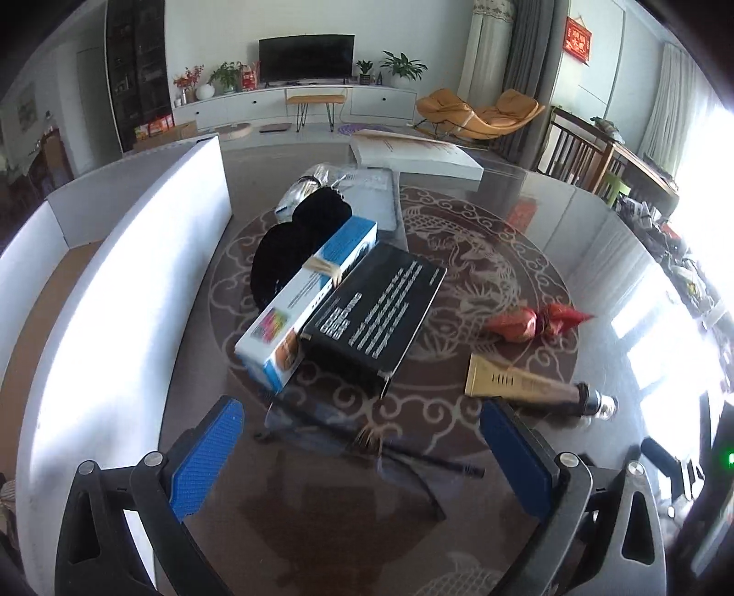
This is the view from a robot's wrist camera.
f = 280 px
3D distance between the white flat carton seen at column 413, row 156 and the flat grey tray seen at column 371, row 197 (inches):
6
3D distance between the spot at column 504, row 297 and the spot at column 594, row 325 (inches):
5
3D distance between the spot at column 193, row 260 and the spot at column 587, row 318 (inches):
15
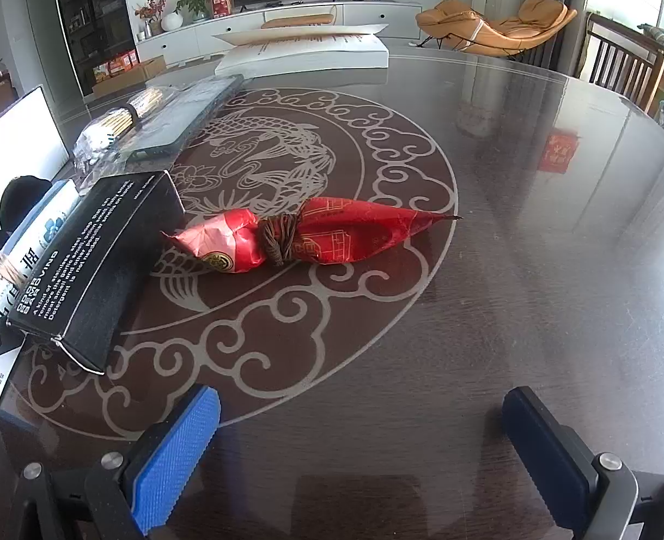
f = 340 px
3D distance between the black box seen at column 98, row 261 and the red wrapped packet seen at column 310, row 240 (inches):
4
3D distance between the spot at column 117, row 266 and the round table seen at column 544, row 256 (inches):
8
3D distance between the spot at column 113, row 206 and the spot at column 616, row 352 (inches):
10
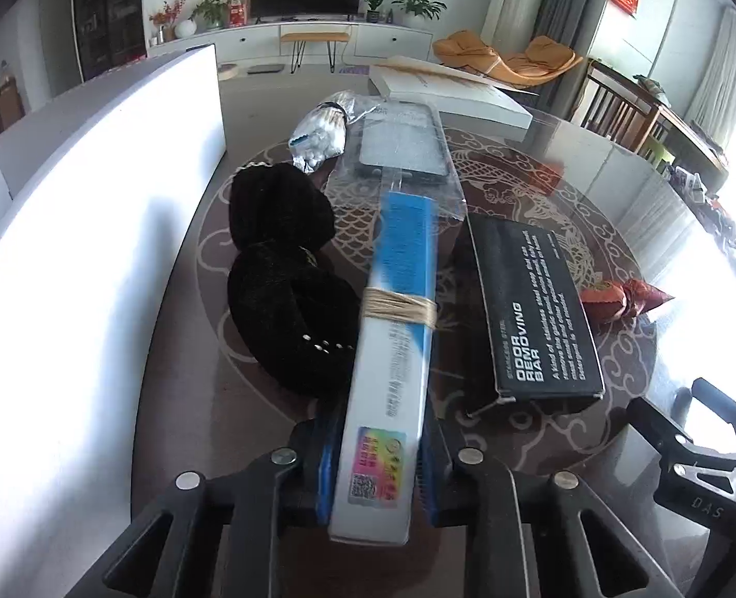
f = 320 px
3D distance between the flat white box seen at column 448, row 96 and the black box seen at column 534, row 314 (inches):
12
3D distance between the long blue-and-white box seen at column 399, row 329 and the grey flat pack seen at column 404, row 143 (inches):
8
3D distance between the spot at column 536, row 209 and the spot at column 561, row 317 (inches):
6
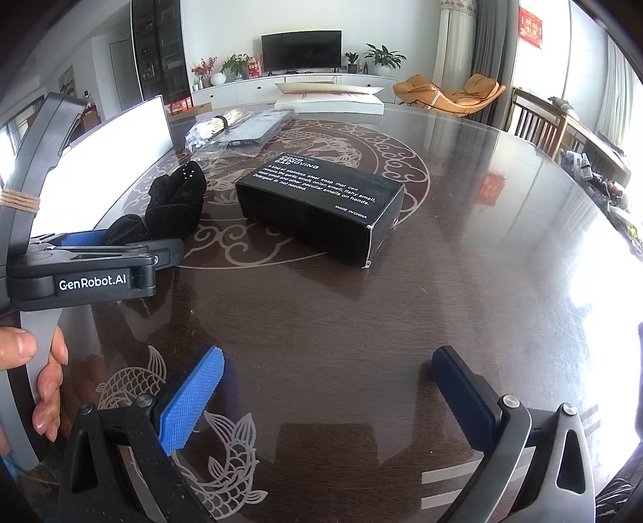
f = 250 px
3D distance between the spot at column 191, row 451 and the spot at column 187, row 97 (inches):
138
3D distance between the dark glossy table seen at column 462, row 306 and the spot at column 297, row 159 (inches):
6
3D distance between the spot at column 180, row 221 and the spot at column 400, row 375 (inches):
7
